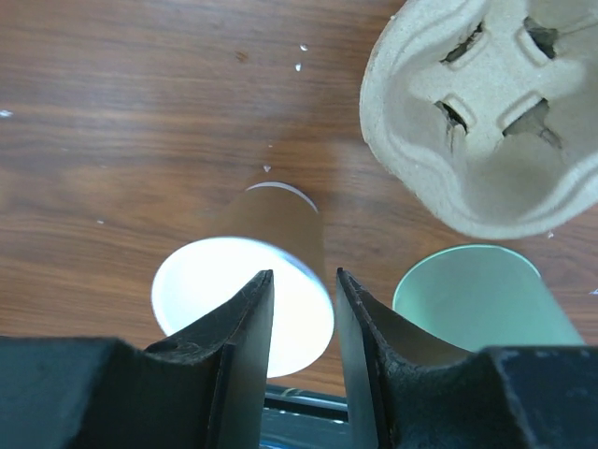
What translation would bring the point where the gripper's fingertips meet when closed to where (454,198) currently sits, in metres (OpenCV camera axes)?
(0.062, -0.031, 0.001)

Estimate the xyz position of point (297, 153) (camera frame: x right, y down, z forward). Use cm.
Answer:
(-0.5, -4.7, 22.8)

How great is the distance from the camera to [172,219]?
0.863 feet

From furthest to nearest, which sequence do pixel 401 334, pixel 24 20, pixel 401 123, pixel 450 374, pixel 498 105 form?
pixel 24 20 → pixel 498 105 → pixel 401 123 → pixel 401 334 → pixel 450 374

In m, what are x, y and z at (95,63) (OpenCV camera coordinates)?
(-0.123, -0.097, 0.212)

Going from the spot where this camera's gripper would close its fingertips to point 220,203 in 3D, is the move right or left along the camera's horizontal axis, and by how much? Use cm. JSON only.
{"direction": "left", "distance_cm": 5.8}

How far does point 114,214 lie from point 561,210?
27.0 cm

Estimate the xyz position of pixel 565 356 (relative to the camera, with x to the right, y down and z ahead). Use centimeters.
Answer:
(2.4, 1.2, 3.3)

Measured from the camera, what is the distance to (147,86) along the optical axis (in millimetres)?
216

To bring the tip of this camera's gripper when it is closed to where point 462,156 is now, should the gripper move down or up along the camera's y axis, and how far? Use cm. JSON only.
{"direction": "up", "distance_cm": 5.1}

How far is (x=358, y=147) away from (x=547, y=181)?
104mm

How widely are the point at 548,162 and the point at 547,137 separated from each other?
1.6 centimetres

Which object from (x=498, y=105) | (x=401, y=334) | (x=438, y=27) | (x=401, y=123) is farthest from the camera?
(x=498, y=105)

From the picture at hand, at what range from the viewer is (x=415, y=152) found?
0.473 ft

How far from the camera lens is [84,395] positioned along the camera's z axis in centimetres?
3.1

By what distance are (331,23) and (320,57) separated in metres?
0.017

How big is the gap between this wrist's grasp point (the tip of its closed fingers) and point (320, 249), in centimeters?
4.8

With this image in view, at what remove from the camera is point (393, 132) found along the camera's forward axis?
0.466ft

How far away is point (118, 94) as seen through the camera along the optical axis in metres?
0.220

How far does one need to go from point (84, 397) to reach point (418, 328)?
74mm

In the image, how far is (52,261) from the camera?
29.7 cm

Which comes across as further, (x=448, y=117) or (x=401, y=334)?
(x=448, y=117)

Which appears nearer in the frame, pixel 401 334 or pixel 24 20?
pixel 401 334

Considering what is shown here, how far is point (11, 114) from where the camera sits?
234 mm

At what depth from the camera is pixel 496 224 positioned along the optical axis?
153 millimetres

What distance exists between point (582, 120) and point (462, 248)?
11.4 cm

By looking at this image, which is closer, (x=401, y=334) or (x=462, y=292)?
(x=401, y=334)
